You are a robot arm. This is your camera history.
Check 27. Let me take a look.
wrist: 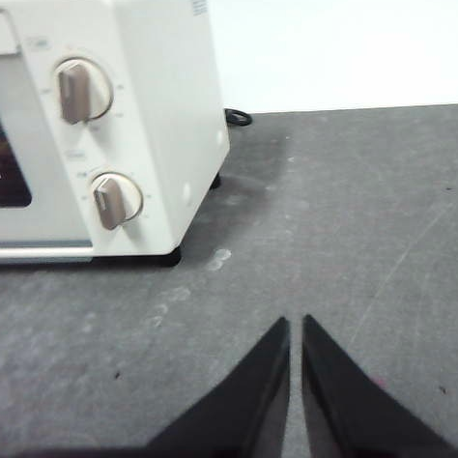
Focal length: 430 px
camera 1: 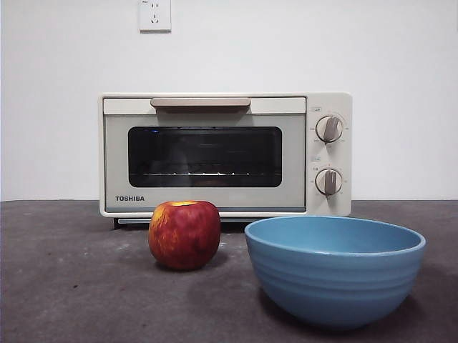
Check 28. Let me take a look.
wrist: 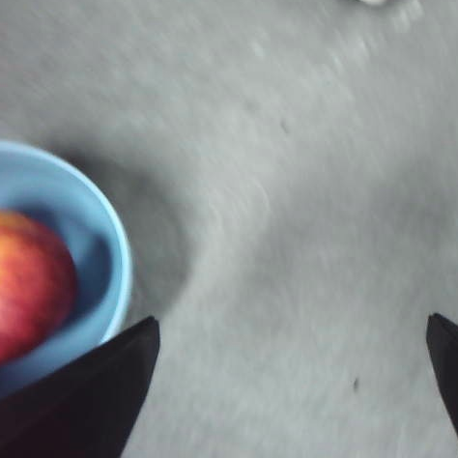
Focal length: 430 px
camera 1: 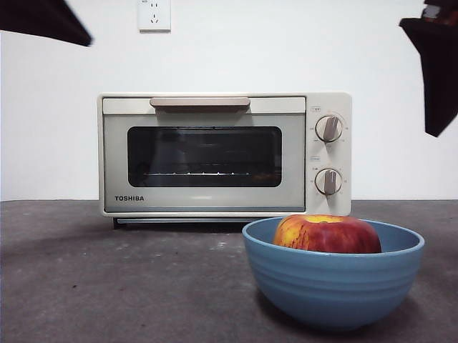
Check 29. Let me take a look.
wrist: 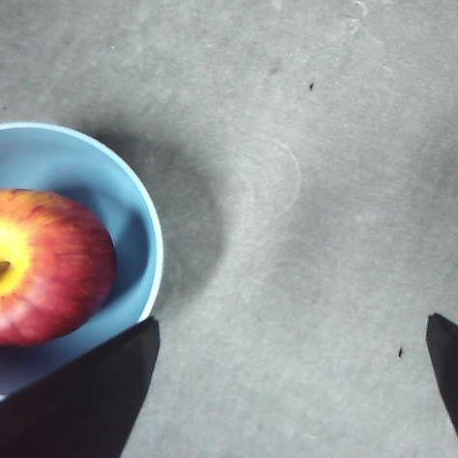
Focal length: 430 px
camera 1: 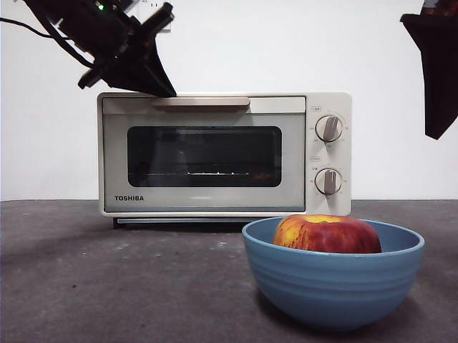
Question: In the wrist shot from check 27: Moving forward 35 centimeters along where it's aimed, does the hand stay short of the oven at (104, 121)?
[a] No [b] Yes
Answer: [a] No

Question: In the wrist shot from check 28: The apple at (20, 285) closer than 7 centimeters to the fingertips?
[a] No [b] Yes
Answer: [a] No

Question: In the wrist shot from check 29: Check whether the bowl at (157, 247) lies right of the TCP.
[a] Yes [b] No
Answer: [b] No

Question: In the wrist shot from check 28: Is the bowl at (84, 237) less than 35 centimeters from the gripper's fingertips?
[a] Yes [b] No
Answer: [a] Yes

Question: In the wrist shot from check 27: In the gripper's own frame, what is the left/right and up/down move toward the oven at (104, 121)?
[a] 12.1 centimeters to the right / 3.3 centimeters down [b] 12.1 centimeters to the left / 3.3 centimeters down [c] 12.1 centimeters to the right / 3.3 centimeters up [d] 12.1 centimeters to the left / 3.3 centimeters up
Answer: [d] 12.1 centimeters to the left / 3.3 centimeters up

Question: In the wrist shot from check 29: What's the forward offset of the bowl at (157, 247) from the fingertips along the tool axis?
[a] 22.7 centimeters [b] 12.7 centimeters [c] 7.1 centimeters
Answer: [c] 7.1 centimeters

